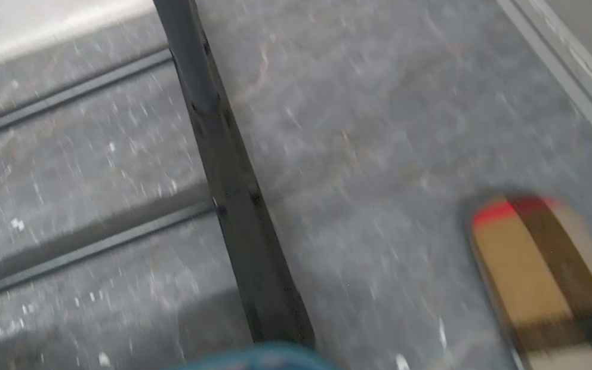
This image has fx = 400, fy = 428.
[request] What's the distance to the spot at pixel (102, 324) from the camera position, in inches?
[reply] 11.4 inches
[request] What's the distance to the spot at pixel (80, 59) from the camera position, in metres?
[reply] 0.404 metres
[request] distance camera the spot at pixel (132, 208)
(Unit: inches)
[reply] 12.9 inches
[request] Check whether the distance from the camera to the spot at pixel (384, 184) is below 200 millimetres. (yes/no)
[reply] no
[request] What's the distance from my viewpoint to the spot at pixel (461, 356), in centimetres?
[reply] 28.2 centimetres
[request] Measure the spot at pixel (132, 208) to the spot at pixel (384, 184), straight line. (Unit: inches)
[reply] 8.2 inches
